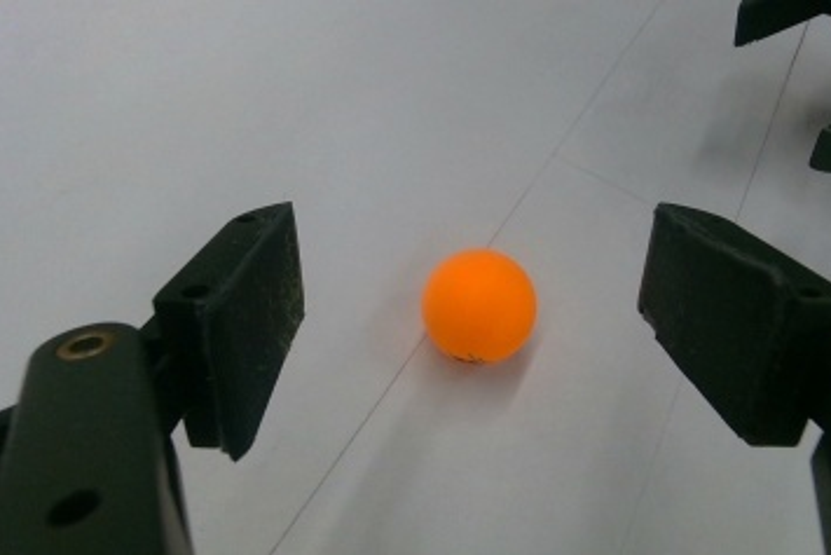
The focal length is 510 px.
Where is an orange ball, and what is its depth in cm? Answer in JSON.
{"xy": [478, 296], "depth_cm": 16.3}
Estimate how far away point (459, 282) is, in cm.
16.5
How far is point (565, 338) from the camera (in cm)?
19.9
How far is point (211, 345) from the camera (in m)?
0.075
